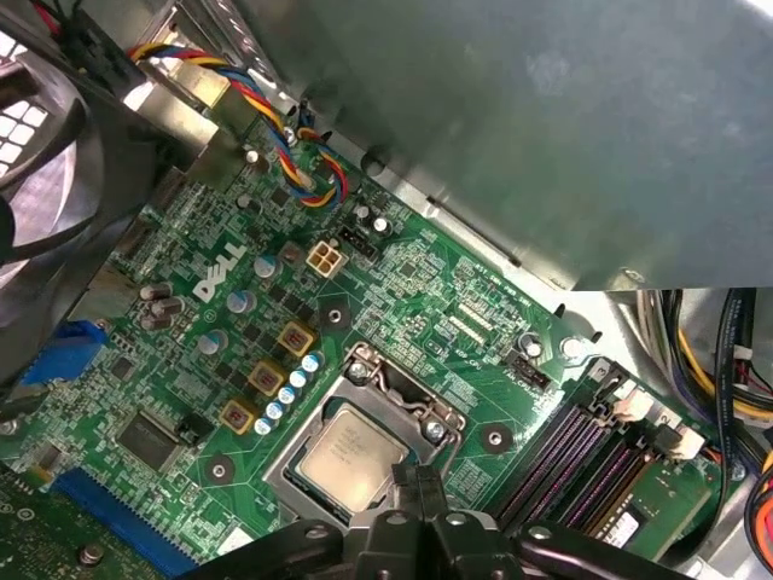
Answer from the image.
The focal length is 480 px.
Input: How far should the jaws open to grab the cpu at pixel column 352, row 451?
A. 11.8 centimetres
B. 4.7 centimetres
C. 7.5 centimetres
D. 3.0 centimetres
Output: D
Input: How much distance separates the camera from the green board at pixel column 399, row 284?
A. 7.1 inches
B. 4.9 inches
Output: A
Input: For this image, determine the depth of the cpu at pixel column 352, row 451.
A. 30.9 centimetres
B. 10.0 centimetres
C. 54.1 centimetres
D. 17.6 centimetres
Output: D
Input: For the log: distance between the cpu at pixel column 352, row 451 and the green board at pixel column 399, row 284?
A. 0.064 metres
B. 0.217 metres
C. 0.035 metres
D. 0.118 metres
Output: A
